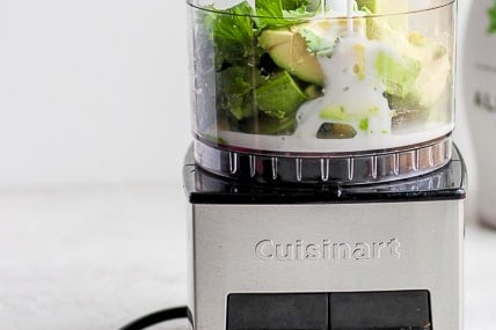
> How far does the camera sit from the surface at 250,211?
866 millimetres
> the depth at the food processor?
870 millimetres
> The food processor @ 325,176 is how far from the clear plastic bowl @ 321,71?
47 millimetres
